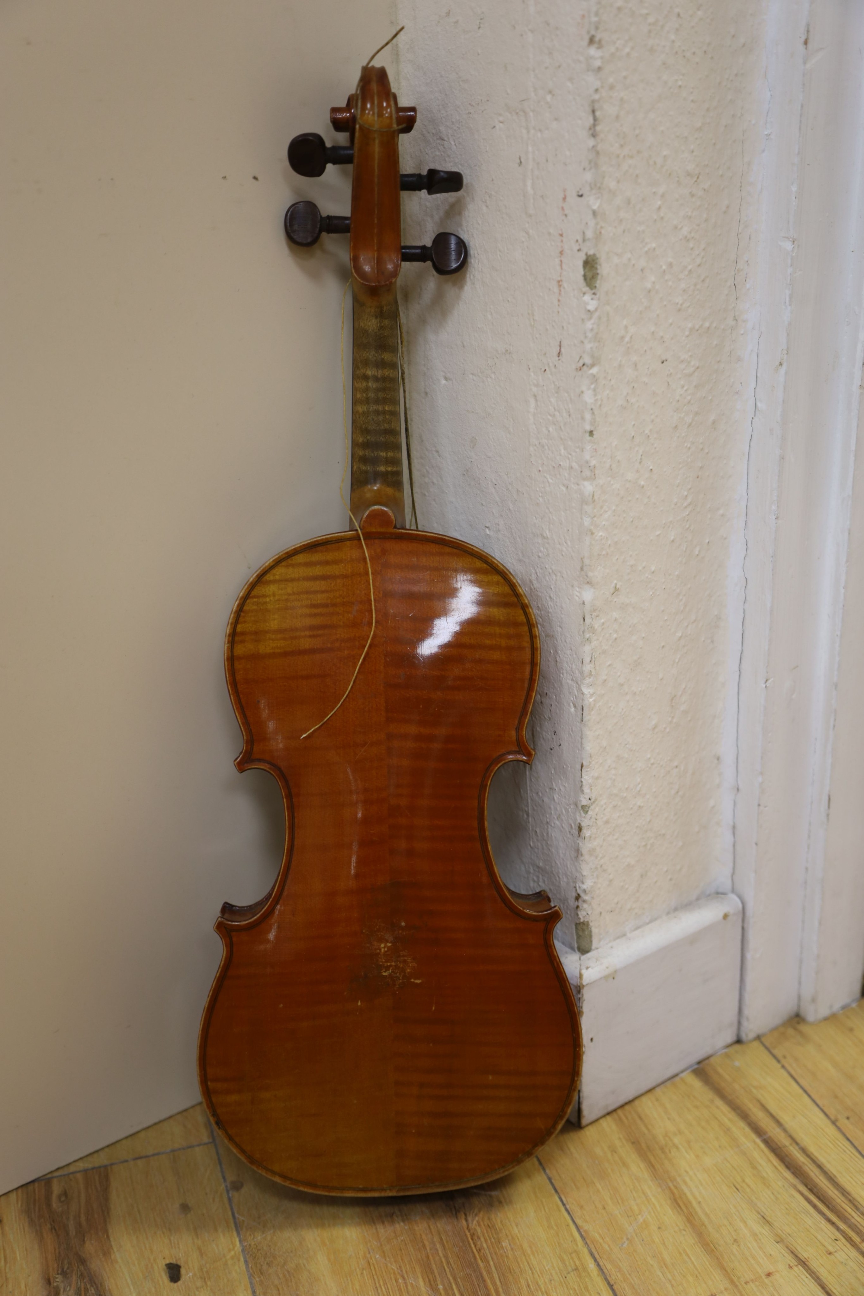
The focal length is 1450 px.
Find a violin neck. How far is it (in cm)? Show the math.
Position in the image: (377, 407)
Opposite edges: (375, 295), (398, 524)
Apparent size = √((398 - 375)² + (524 - 295)²) = 230 px
True size ≈ 12.3 cm
Distance from the camera = focal length · true size / apparent size = 1450 · 12.3 / 230 = 77.5 cm
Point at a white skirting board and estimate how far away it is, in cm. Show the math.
Position in the image: (657, 1002)
Opposite edges: (571, 1118), (735, 896)
Apparent size = √((735 - 571)² + (1118 - 896)²) = 276 px
True size ≈ 16.8 cm
Distance from the camera = focal length · true size / apparent size = 1450 · 16.8 / 276 = 88.3 cm
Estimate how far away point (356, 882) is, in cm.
75.7
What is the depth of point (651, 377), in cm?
76.7
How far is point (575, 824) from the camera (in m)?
0.825
